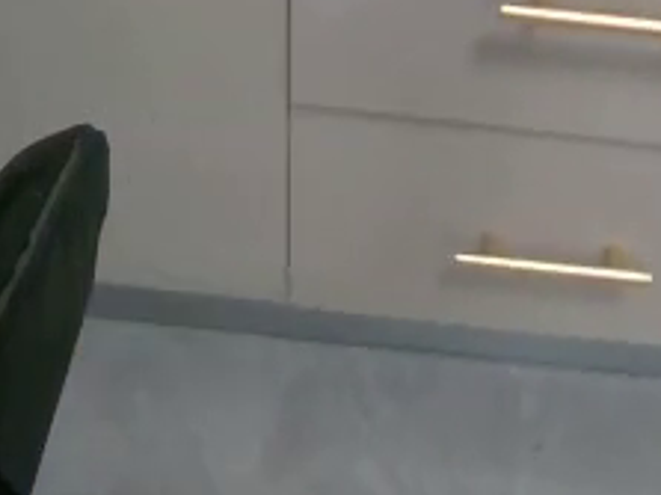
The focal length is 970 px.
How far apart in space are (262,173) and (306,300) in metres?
0.15

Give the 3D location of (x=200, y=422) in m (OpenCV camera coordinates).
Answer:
(-0.106, 0.145, 0.828)

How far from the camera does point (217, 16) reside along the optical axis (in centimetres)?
61.1

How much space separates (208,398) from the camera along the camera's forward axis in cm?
84.3

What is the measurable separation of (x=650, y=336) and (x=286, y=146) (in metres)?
0.36

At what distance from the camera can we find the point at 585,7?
22.91 inches

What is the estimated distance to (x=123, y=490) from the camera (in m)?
0.79

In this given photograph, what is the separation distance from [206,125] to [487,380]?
345mm

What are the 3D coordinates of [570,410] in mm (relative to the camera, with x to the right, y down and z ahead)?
(208, 140, 827)

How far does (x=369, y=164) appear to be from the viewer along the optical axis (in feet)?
2.28

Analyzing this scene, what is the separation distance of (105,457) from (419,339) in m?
0.28

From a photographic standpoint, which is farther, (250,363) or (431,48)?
(250,363)

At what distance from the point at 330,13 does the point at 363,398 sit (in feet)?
1.19

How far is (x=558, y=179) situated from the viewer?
27.10 inches

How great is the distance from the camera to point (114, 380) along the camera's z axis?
856 millimetres

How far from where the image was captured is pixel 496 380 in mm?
848

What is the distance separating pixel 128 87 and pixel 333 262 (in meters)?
0.21

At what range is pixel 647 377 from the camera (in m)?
0.85

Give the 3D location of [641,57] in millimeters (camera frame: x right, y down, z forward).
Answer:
(202, -122, 604)
